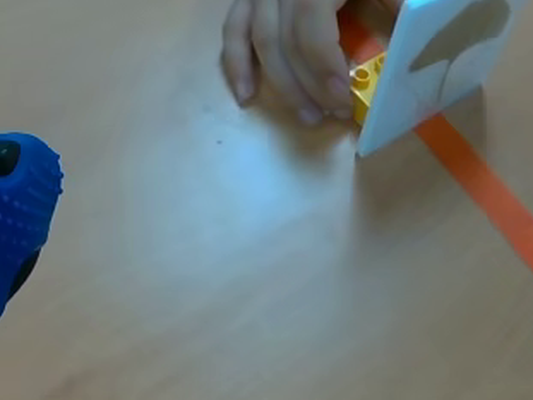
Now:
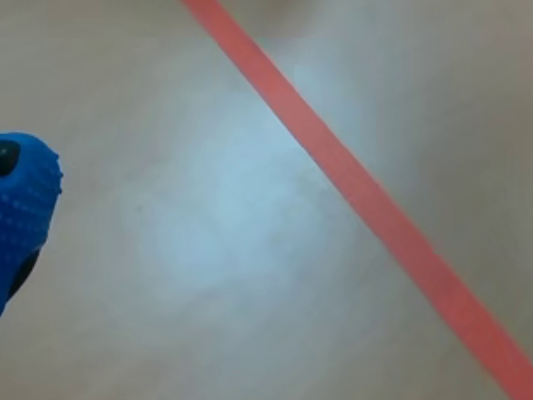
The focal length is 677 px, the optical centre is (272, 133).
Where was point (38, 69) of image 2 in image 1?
[113, 6]
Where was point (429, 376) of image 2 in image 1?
[508, 310]
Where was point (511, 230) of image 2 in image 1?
out of view
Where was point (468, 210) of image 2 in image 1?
out of view
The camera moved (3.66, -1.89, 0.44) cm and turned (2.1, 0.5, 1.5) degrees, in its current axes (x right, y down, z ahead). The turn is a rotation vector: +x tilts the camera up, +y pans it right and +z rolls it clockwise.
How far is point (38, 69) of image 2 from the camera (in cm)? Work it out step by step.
Match in image 1: (113, 6)
Lens distortion: small
Corrected for the turn = (113, 6) rotated by (-2.1, -0.5, -1.5) degrees = (105, 36)
Disparity in x = 105 − 38 = 67 px
Pixels from centre = 105 − 272 = -167 px
Depth = (focal length × move right − pixels from centre × move ahead) ÷ disparity = (677 × 3.66 − (-167) × 0.44) ÷ 67 = (2477.82 − (-73.48)) ÷ 67 = 2551.3 ÷ 67 = 38.1 cm
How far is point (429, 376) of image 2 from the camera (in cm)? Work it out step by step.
Match in image 1: (508, 310)
Lens distortion: small
Corrected for the turn = (508, 310) rotated by (-2.1, -0.5, -1.5) degrees = (509, 330)
Disparity in x = 509 − 429 = 80 px
Pixels from centre = 509 − 272 = 237 px
Depth = (focal length × move right − pixels from centre × move ahead) ÷ disparity = (677 × 3.66 − 237 × 0.44) ÷ 80 = (2477.82 − 104.28) ÷ 80 = 2373.54 ÷ 80 = 29.7 cm
